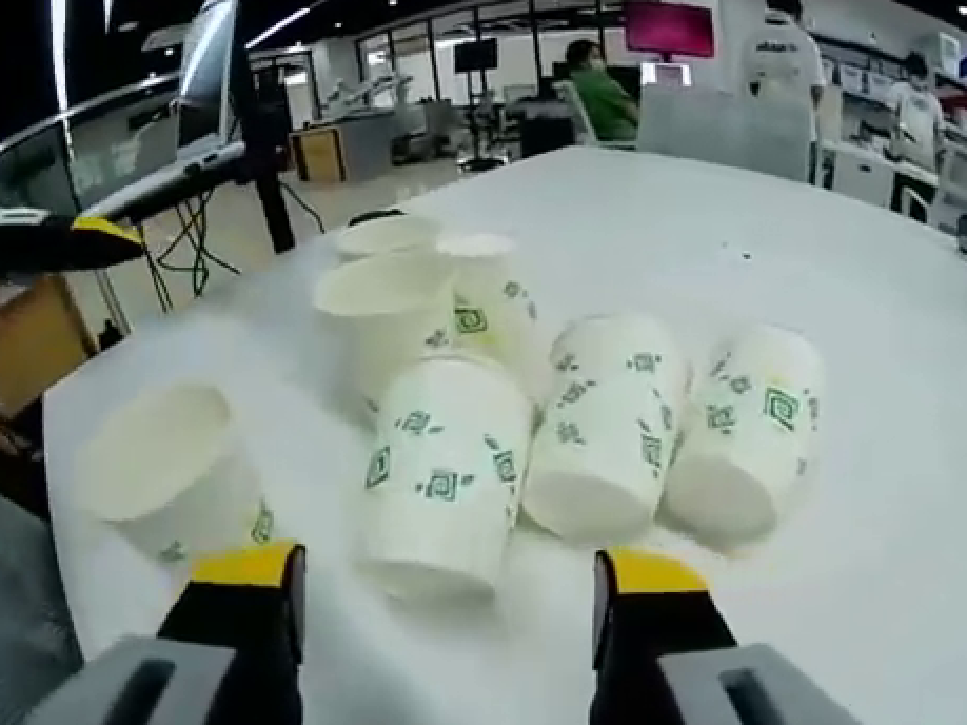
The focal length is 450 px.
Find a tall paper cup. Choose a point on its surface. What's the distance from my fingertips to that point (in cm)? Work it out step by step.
Where the fingertips would meet: pixel (482, 517), depth ≈ 12.8 cm
Tall paper cup: pixel (413, 310), depth ≈ 19.8 cm
Forward = object depth − fingertip depth = 19.8 − 12.8 = 7.0 cm
Right of the fingertips ≈ -2.5 cm
Down from the fingertips ≈ -6.6 cm
Straight-line distance = √(forward² + right² + down²) = √(7.0² + (-2.5)² + (-6.6)²) = 9.9 cm
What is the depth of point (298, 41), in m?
4.658
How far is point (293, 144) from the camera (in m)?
4.598
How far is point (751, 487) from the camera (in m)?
0.128
